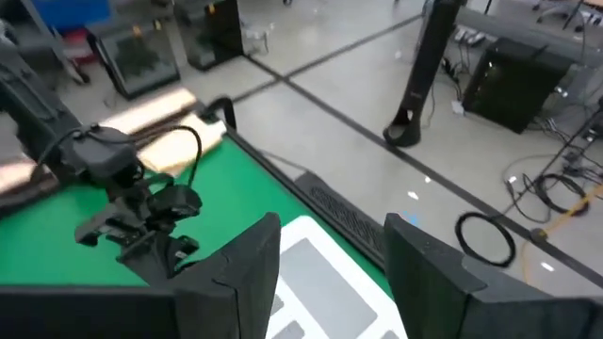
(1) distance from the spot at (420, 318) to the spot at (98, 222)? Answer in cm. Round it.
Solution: 37 centimetres
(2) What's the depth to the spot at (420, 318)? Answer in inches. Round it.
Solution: 3 inches
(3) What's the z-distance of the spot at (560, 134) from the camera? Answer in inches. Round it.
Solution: 86 inches
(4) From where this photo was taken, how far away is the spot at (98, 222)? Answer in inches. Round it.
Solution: 13 inches
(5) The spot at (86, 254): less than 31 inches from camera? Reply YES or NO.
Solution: YES
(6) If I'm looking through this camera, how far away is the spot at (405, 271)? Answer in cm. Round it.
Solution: 8 centimetres
